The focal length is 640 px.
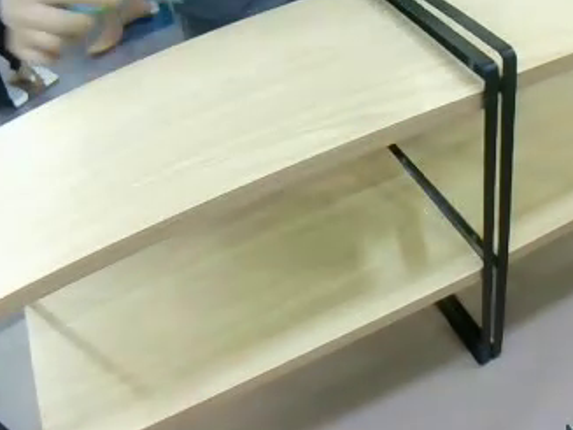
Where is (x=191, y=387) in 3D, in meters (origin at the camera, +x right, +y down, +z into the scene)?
(-0.078, 0.136, 0.493)

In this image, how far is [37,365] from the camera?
21.38 inches

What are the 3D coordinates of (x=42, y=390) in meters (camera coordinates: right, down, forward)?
(-0.220, 0.149, 0.523)

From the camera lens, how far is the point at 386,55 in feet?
1.43

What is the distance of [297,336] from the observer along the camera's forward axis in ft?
1.66

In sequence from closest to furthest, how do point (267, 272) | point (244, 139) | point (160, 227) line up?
point (160, 227) → point (244, 139) → point (267, 272)

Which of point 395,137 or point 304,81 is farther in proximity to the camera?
point 304,81

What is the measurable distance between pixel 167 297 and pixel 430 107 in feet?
0.99

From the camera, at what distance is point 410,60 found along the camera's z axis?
425 millimetres

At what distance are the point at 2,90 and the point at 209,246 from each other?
215.2cm

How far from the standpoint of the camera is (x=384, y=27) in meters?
0.46

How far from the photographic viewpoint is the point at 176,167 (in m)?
0.40

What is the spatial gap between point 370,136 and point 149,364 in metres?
0.28

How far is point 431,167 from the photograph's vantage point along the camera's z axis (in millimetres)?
605

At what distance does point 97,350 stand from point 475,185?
0.38 metres

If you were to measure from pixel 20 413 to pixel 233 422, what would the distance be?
1.03 metres

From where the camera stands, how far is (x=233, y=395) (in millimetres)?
490

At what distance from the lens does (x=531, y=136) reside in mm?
606

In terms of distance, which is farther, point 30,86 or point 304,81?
point 30,86

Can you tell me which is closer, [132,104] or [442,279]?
[132,104]

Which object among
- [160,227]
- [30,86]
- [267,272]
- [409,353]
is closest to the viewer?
[160,227]

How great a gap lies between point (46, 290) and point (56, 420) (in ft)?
0.61

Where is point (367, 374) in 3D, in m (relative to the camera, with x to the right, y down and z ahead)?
(0.082, 0.165, 0.639)
